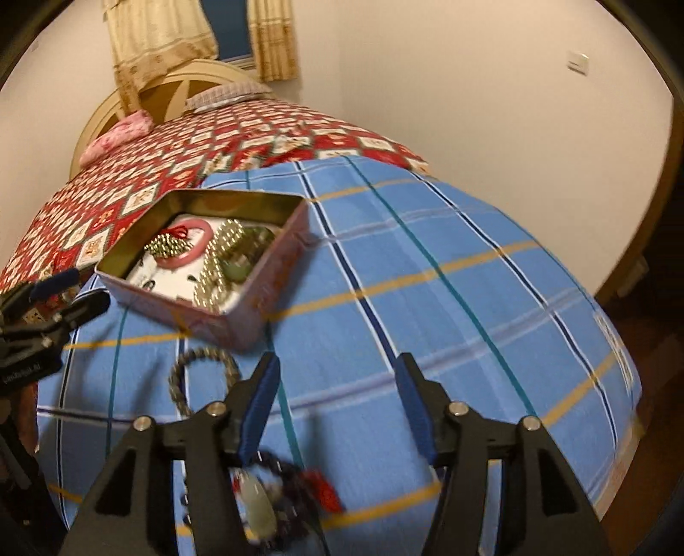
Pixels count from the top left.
- So how far is the open tin near x=256, y=294 from pixel x=299, y=346?
A: 20.8 centimeters
B: 9.9 centimeters
C: 2.3 centimeters
D: 4.7 centimeters
- D
- Where along the depth axis is the red tassel near x=324, y=492, counting from the camera?
A: 2.6 centimeters
B: 11.4 centimeters
C: 5.4 centimeters
- B
- Of pixel x=427, y=240 and pixel x=432, y=288, which one is farther from the camera?
A: pixel x=427, y=240
B: pixel x=432, y=288
- A
- How far is the open tin near x=256, y=294 from me, looking through this camera?
A: 10.9 centimeters
B: 17.6 centimeters
C: 6.7 centimeters
- B
- Not the pixel distance, the real one: how far is the red tassel near x=324, y=492 from pixel x=360, y=312?
A: 21.3 centimeters
B: 8.0 centimeters
C: 34.8 centimeters
D: 13.1 centimeters
- D
- Quick one: pixel x=511, y=111 nearer the lens than pixel x=284, y=195?
A: Yes
B: No
- B
- Which sits in front relative to the camera, pixel x=326, y=149 or pixel x=299, y=346?
A: pixel x=299, y=346
B: pixel x=326, y=149
- A
